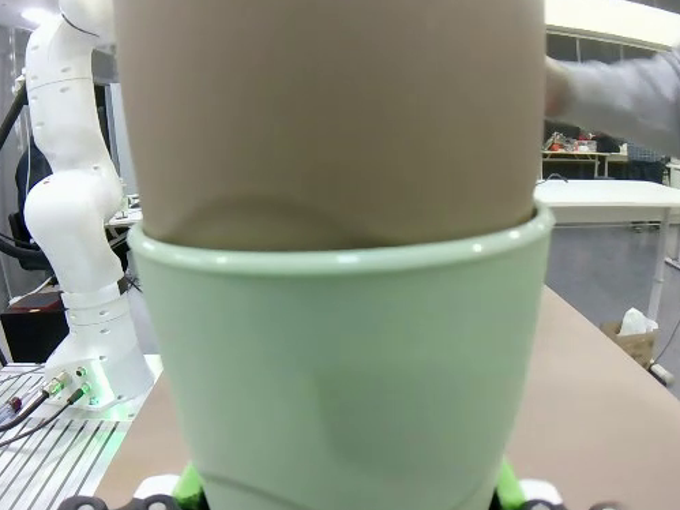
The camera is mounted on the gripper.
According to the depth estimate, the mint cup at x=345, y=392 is 6.6 cm from the camera.
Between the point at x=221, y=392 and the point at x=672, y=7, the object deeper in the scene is the point at x=672, y=7.
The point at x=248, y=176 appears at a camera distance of 6.2 cm.
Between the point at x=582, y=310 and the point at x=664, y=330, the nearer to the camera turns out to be the point at x=664, y=330.
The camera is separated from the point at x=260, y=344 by 6.5 cm.
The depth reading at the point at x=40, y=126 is 64.5 cm.
